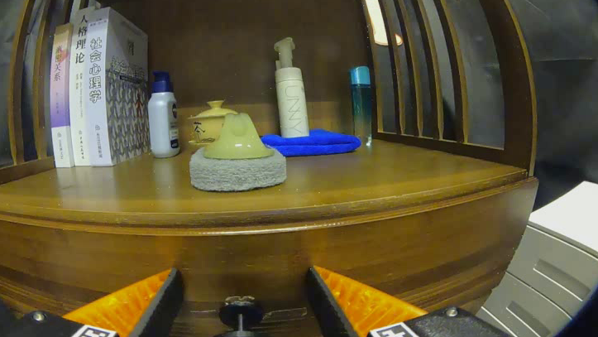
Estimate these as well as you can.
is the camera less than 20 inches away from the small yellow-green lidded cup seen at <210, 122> yes
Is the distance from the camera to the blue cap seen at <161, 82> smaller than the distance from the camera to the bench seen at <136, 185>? no
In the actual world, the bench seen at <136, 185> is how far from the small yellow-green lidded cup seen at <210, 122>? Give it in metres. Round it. 0.18
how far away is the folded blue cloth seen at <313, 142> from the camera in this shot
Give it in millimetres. 339
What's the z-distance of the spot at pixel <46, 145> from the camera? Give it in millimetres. 247
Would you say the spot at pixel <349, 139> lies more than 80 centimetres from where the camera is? no
